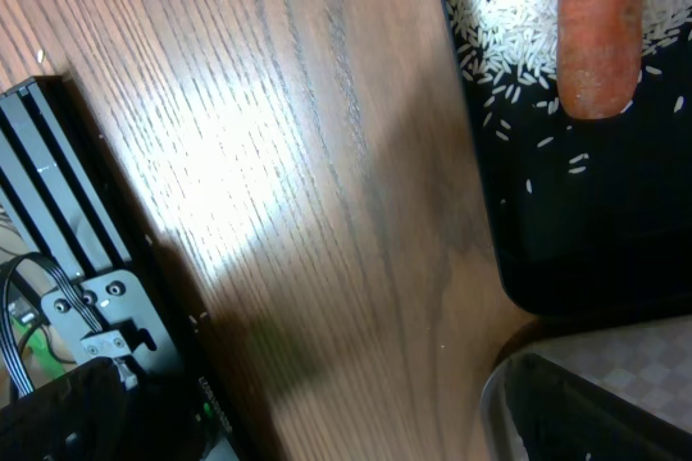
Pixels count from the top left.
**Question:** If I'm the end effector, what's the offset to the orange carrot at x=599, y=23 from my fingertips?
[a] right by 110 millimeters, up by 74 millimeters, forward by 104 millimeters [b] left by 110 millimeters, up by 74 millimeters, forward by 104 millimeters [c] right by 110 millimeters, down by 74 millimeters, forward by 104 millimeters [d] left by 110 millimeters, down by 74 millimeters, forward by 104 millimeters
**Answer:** a

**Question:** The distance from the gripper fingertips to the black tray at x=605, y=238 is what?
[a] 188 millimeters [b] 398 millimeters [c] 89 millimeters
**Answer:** a

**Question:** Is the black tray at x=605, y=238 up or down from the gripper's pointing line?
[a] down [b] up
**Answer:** a

